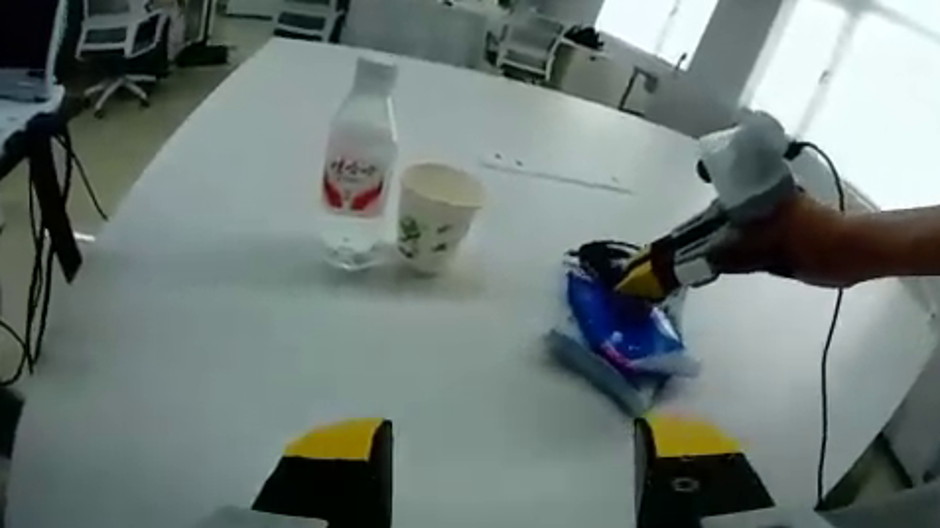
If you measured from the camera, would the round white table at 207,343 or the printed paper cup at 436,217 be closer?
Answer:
The round white table.
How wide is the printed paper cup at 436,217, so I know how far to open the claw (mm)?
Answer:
60 mm.
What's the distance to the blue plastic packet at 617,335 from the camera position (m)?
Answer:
0.343 m.
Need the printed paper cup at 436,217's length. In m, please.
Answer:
0.095 m.
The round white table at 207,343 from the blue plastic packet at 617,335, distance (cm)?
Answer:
32.3 cm.
